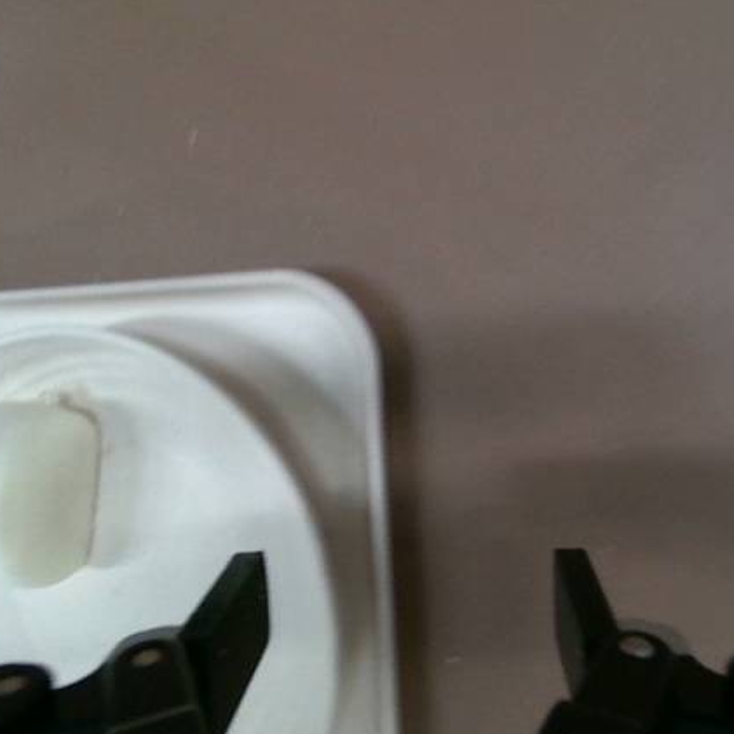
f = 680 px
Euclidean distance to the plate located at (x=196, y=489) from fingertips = 0.115 metres
